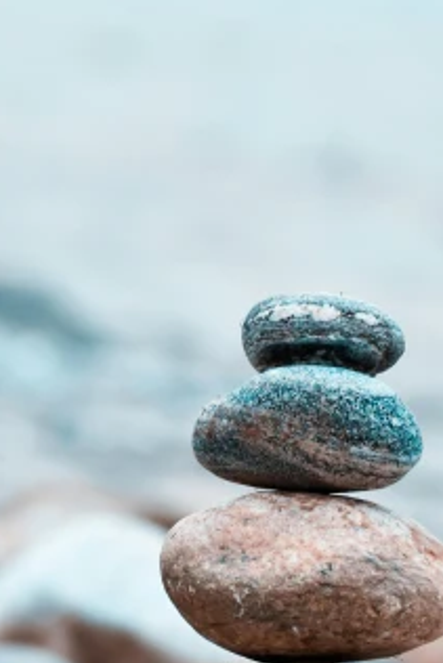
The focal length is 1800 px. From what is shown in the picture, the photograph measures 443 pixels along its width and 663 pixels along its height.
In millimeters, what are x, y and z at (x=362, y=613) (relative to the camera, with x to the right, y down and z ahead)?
(230, 462, 2938)

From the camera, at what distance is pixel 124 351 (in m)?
12.7

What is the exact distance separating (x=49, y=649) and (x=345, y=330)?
10.7 ft

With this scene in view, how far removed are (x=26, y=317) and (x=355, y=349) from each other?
9988mm

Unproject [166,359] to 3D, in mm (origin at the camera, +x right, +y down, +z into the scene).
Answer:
(-382, 199, 12655)

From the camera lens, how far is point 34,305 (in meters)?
13.1

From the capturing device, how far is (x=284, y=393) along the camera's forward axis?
9.70 feet

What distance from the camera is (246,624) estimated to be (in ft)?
9.70

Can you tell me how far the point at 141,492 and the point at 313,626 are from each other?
7.33 m

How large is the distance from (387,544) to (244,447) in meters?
0.29

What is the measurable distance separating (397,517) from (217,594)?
35 centimetres

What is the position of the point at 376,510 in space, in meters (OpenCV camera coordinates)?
(0.26, 0.31, 3.05)

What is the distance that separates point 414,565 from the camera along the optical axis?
298 cm

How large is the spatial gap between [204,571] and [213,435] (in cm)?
23

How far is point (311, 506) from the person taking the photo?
9.89ft

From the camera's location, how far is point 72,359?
1250cm

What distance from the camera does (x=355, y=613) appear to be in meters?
2.94

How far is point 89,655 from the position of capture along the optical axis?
5.99 meters
